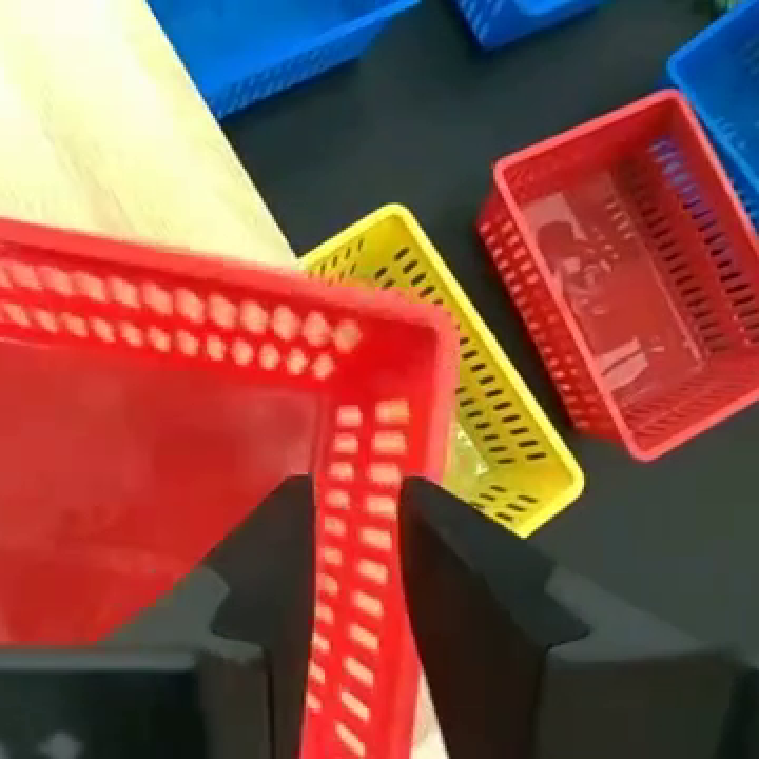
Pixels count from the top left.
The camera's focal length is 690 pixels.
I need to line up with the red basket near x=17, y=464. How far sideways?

left 3.1 in

